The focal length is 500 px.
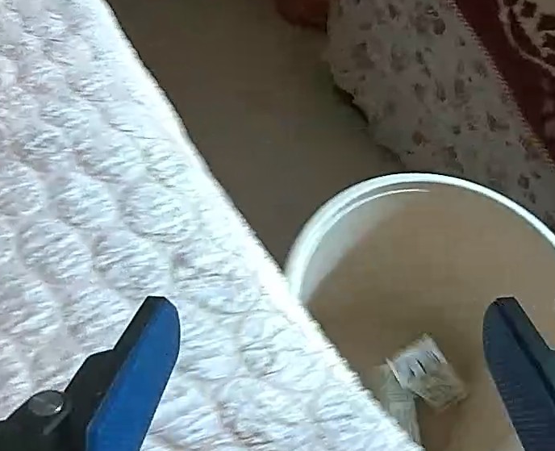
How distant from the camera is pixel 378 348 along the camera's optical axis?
20.79 inches

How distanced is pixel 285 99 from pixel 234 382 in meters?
0.870

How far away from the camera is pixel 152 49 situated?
105.1 cm

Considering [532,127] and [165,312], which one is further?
[532,127]

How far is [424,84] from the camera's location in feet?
2.486

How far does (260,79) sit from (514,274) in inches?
29.82

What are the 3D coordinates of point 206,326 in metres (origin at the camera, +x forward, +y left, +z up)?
(0.215, 0.031, -0.045)

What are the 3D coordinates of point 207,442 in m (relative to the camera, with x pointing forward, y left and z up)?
(0.184, 0.029, -0.087)

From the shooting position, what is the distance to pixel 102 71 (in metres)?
0.306

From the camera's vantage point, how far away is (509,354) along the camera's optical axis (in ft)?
0.312

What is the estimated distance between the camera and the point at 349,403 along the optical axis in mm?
204

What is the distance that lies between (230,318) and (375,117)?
0.777 meters

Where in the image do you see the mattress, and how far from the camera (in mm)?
[45, 106], 279 mm

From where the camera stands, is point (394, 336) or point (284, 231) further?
point (284, 231)

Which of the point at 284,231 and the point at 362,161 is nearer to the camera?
the point at 284,231

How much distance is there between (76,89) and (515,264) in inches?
15.39

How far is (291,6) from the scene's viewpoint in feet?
3.826

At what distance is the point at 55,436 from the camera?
0.072 meters
